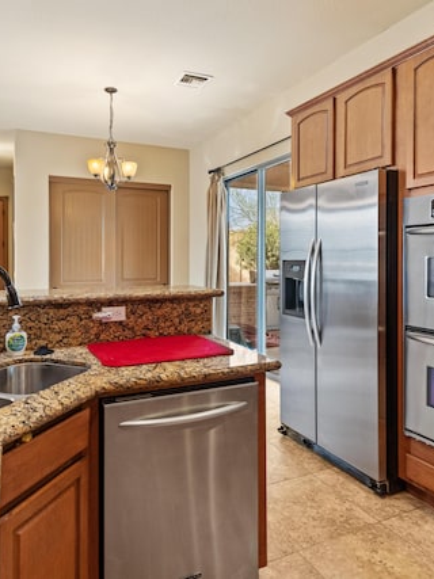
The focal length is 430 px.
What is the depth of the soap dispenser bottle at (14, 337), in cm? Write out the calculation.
Edges: (16, 314), (16, 355)
True span ≈ 15.5 cm
Span in the image = 355 - 314 = 41 px
Distance = focal length · true span / span in the image = 430 · 15.5 / 41 = 162.6 cm
